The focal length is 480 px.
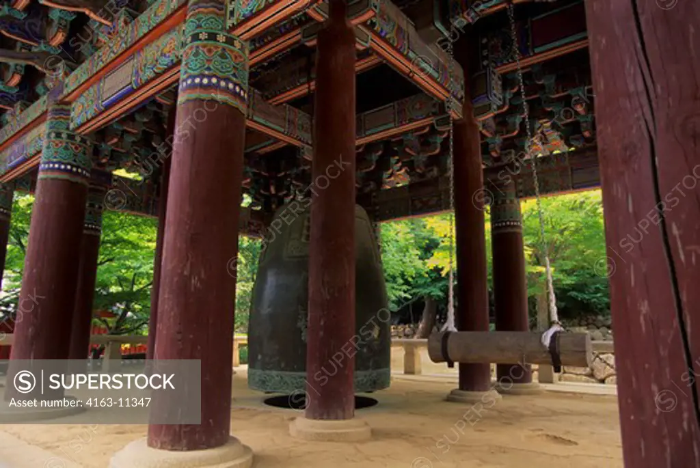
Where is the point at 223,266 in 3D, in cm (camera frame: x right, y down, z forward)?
(-102, 26, 390)

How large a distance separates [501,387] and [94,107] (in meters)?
8.21

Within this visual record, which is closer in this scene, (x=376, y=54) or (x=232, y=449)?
(x=232, y=449)

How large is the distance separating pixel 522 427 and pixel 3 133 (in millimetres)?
9557

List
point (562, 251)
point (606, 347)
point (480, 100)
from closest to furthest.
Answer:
point (480, 100) → point (606, 347) → point (562, 251)

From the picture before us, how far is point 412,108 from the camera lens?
7.95m

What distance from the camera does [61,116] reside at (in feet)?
22.6

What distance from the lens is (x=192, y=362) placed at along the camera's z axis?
362 centimetres

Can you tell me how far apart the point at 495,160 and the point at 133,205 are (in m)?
8.25

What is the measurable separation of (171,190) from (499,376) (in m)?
7.81

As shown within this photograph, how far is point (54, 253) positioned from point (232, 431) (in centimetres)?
352

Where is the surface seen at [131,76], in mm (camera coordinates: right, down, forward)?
(-2594, -1876, 5703)

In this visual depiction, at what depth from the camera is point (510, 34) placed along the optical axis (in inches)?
291

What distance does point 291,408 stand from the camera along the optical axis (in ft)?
22.4

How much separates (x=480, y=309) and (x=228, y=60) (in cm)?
497

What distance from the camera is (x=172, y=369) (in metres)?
3.56

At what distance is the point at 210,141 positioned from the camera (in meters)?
4.01

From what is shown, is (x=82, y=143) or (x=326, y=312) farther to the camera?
(x=82, y=143)

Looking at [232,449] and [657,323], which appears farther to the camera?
[232,449]

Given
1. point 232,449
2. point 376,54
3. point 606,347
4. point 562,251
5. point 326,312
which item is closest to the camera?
point 232,449

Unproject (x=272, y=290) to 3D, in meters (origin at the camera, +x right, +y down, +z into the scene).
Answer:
(-1.00, 0.73, 6.17)

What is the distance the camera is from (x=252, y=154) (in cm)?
1038

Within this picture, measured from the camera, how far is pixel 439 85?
6809 millimetres
